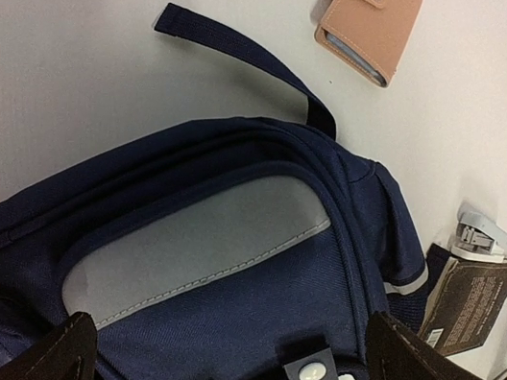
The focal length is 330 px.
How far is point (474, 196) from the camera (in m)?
0.30
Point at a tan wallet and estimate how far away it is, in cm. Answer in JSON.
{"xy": [370, 10], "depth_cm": 21.9}
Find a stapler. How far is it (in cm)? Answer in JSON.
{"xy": [483, 233], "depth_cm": 29.1}
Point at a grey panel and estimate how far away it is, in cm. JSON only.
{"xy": [195, 249], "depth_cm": 12.5}
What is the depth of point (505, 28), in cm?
29.9
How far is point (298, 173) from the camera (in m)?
0.14
